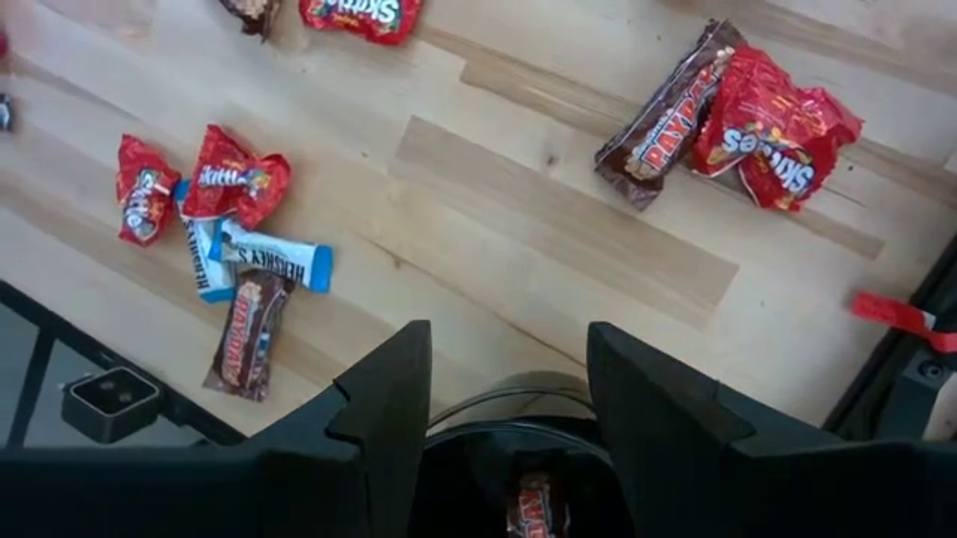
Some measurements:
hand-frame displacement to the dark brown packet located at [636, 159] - Right 8 centimeters; up 2 centimeters; forward 17 centimeters.
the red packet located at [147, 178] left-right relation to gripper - Left.
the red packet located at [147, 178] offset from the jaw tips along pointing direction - 26 centimeters.
